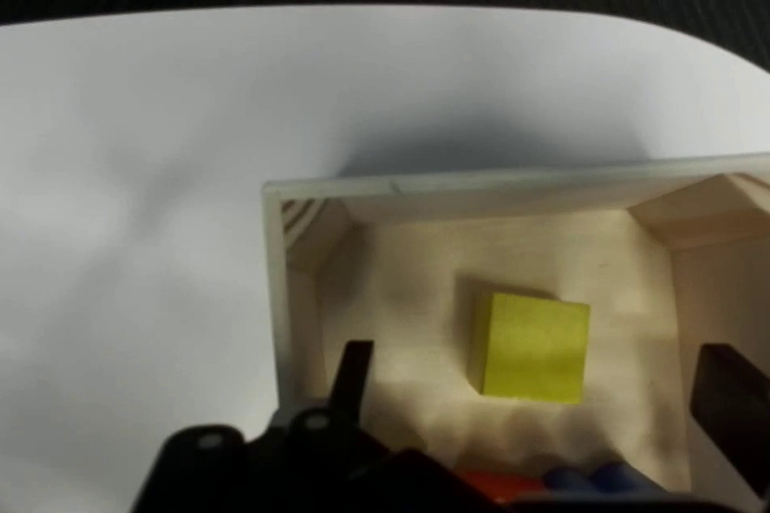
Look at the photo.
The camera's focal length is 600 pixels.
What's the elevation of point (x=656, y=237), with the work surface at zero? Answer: 0 mm
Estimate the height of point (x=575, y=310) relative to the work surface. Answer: 31 mm
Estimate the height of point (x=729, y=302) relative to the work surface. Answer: 35 mm
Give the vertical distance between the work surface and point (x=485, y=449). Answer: 0 mm
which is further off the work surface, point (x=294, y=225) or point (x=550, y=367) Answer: point (x=294, y=225)
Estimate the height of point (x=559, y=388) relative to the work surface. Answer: 32 mm
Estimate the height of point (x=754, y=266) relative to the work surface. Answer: 48 mm
